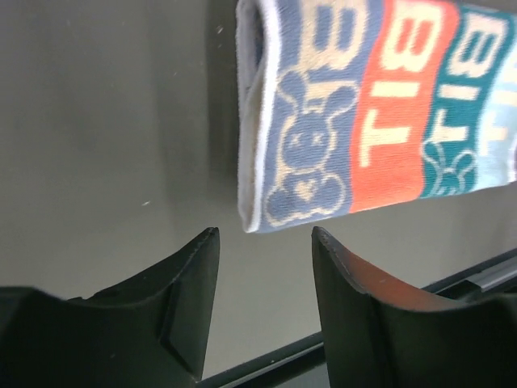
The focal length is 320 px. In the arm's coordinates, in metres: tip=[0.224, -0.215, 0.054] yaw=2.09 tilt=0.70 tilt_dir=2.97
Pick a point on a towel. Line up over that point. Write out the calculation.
Towel: pixel (377, 103)
Spot straight below the gripper: (243, 216)
Error right in the image ≈ 0.089 m
Error up in the image ≈ 0.055 m
Image right, in the arm's axes = (cos(yaw), sin(yaw)) = (cos(2.09), sin(2.09)) = (-0.496, 0.868)
Image up, in the arm's axes = (-sin(yaw), cos(yaw)) = (-0.868, -0.496)
Move = error right · image right + error up · image up = 0.089 · (-0.496, 0.868) + 0.055 · (-0.868, -0.496) = (-0.092, 0.050) m
Goal = tip + move = (0.224, -0.215) + (-0.092, 0.050) = (0.132, -0.165) m
Distance to move = √((-0.092)² + 0.050²) = 0.105 m
Lined up before the move (within 0.02 m)? 0.105 ≥ 0.02, so no
